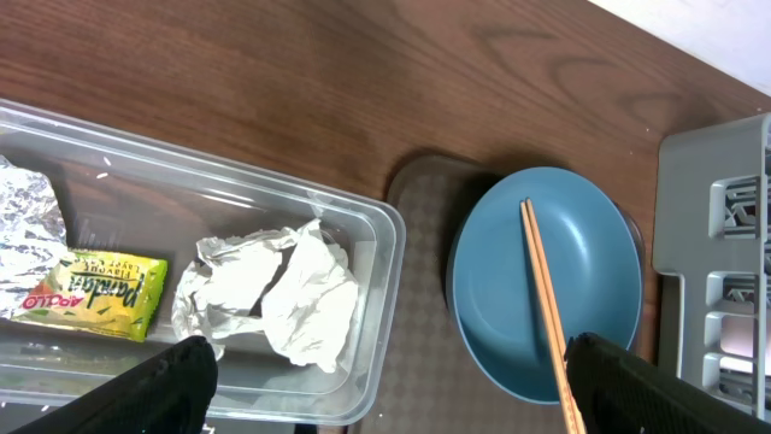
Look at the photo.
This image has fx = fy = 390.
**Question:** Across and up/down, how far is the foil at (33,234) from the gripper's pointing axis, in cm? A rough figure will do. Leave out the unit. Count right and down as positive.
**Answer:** [-23, 5]

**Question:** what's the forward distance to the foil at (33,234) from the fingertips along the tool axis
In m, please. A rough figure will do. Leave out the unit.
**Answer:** 0.15

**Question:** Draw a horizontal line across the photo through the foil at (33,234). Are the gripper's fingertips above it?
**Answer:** no

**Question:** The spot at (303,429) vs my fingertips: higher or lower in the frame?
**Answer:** lower

